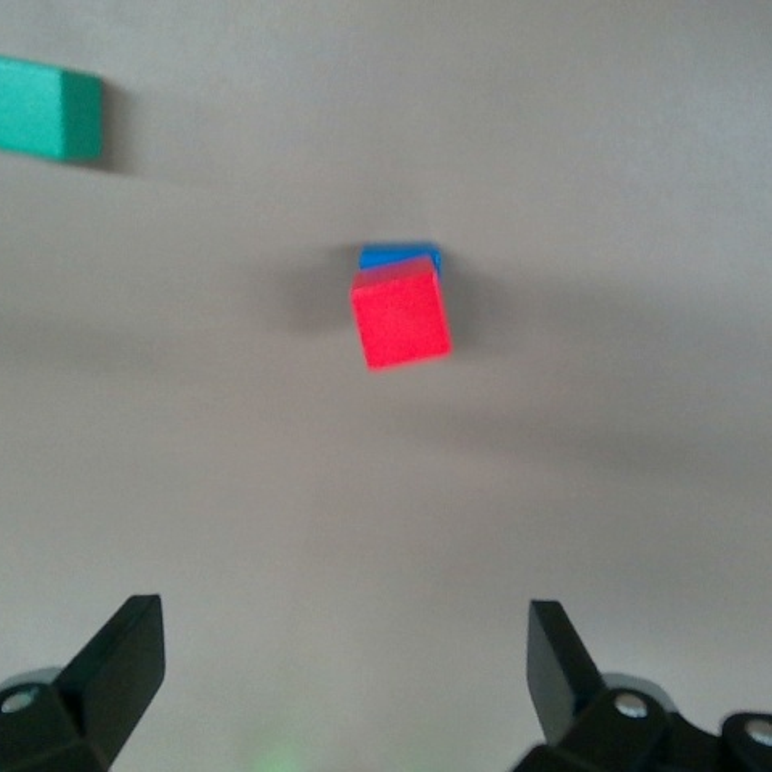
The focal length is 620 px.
TCP correction for the block at (37,108): left: 19 centimetres / up: 19 centimetres
the block at (37,108) range from camera: 35 centimetres
